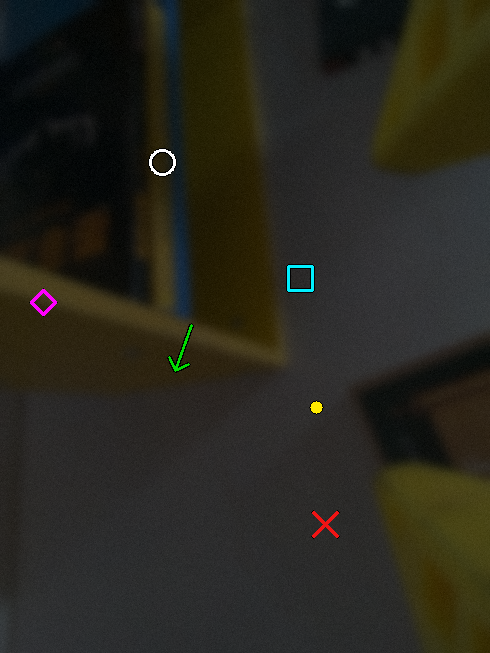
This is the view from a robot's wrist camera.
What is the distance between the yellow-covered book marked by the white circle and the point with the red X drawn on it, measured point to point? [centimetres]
about 26.8 centimeters
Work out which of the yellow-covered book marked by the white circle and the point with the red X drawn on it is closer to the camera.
the yellow-covered book marked by the white circle
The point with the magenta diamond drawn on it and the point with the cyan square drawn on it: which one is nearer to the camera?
the point with the magenta diamond drawn on it
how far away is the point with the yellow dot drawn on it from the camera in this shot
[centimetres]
about 31.1 centimeters
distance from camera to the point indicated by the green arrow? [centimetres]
about 30.3 centimeters
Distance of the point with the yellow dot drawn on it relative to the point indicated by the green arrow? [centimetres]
about 11.3 centimeters
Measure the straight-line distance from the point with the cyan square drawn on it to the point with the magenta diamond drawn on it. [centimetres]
about 23.0 centimeters
